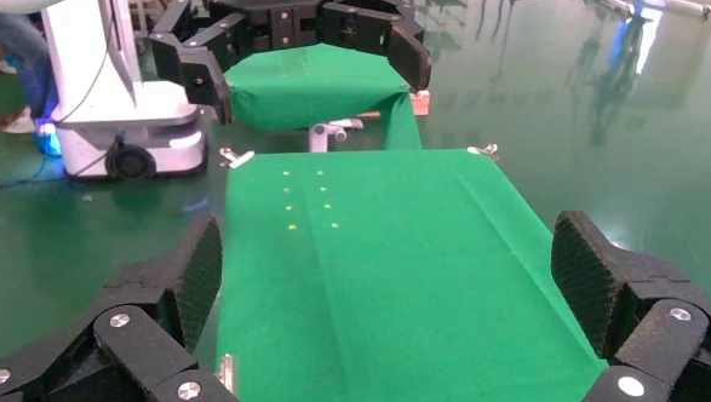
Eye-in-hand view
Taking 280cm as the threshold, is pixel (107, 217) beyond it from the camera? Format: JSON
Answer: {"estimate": false}
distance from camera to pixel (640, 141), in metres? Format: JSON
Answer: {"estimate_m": 2.489}
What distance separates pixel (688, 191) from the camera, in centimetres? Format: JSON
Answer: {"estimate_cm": 211.5}
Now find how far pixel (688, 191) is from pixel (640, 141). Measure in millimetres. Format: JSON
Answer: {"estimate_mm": 448}
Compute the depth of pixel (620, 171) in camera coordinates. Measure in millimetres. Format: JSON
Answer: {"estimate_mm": 2270}
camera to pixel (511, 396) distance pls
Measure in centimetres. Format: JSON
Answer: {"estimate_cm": 64.0}
